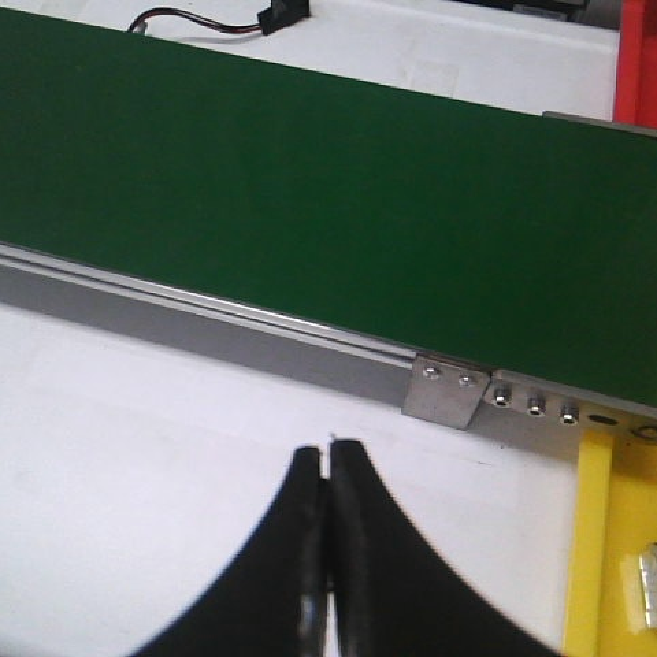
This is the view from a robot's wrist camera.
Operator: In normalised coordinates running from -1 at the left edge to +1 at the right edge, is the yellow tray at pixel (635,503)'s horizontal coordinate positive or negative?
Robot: positive
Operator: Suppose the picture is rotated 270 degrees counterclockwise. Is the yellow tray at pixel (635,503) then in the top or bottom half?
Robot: bottom
